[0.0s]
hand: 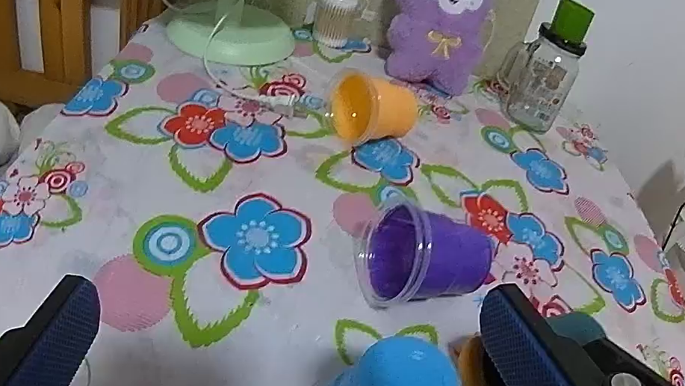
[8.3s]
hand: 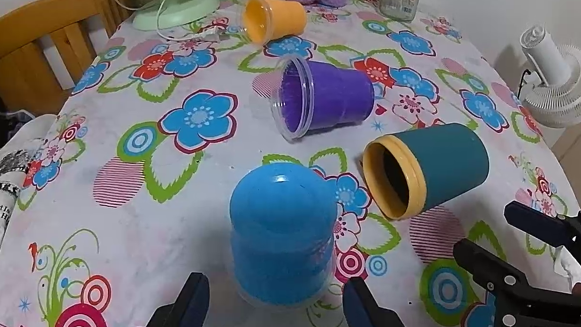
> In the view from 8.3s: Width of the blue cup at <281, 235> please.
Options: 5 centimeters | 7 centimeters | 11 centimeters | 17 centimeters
5 centimeters
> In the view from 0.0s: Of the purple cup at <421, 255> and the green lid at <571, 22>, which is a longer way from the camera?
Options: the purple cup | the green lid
the green lid
